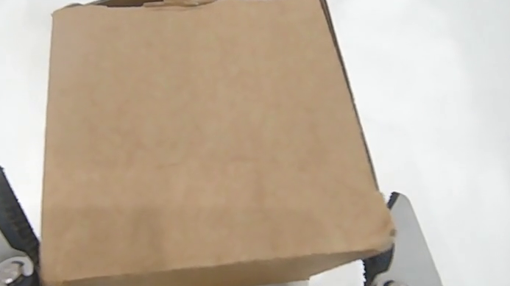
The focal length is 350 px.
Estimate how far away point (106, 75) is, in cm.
9.3
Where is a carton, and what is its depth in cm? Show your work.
Position in the image: (202, 139)
Opposite edges: (44, 142), (356, 108)
Apparent size = √((356 − 44)² + (142 − 108)²) = 314 px
Physical size ≈ 8.1 cm
Depth = focal length × physical size ÷ apparent size = 350 × 8.1 ÷ 314 = 9.0 cm
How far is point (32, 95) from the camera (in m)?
0.19
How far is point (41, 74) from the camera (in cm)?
19.2
